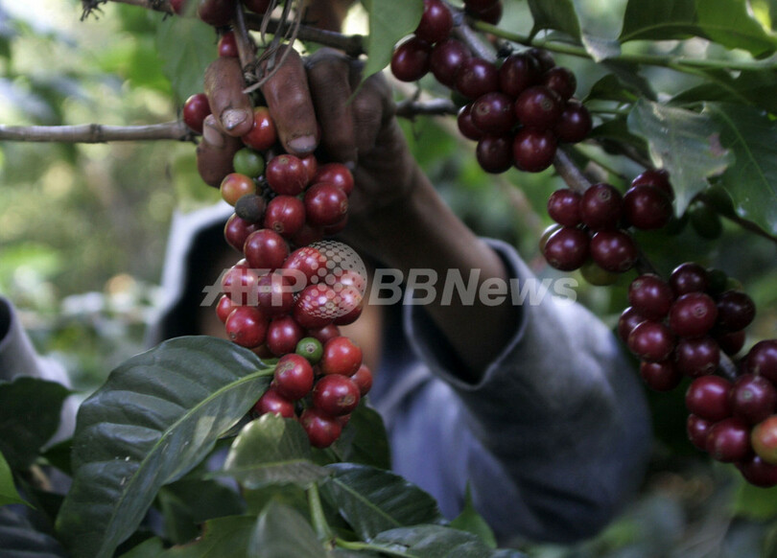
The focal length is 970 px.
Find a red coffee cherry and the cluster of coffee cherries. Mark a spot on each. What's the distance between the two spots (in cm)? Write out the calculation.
Red coffee cherry: pixel (335, 395), depth ≈ 30.6 cm
Cluster of coffee cherries: pixel (293, 274), depth ≈ 31.2 cm
Gap across the image ≈ 4.1 cm
Depth gap = 31.2 − 30.6 = 0.6 cm
Straight-line distance = √(gap across the image² + depth gap²) = √(4.1² + 0.6²) = 4.1 cm
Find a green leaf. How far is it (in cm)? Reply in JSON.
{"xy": [377, 499], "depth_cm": 31.9}
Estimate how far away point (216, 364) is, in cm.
31.3
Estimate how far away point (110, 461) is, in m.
0.31
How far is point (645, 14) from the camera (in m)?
0.33
